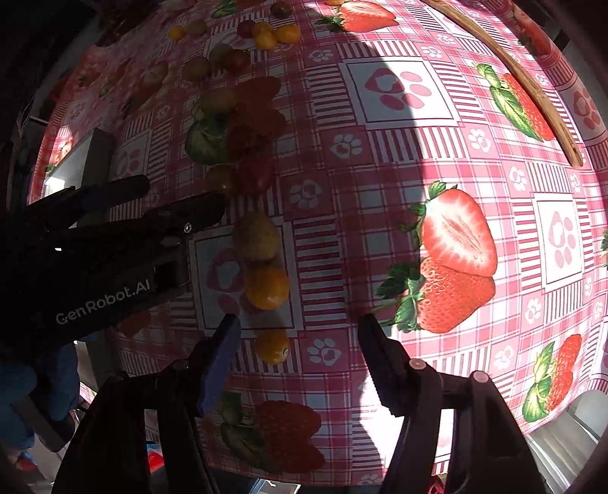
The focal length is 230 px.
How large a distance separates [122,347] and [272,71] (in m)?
0.284

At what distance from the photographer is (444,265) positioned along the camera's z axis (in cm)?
11.5

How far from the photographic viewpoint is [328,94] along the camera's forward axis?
13.1 centimetres

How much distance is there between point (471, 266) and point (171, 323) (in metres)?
0.209

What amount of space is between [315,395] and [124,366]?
196 mm

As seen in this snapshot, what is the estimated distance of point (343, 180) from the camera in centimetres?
12.9

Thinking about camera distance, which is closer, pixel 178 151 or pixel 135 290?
pixel 135 290

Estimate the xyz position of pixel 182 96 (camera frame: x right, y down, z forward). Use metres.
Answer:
(-0.109, -0.153, 0.161)

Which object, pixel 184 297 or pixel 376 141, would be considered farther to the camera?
pixel 184 297

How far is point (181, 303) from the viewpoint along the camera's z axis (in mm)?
153

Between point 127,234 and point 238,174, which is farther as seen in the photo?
point 238,174

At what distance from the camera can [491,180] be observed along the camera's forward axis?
10.7 cm

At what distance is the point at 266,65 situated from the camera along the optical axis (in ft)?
0.468

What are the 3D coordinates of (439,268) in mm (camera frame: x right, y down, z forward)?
(80, 5, 116)

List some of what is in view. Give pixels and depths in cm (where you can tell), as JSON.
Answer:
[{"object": "yellow tomato", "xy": [272, 346], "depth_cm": 12.2}, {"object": "orange tomato", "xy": [266, 286], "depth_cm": 12.0}, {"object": "wooden strip", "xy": [532, 95]}, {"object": "green-brown fruit", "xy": [256, 236], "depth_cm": 11.9}]

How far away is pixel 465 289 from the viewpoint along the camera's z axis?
111 millimetres

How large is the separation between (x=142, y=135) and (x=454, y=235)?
0.906 feet

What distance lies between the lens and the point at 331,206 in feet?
0.427
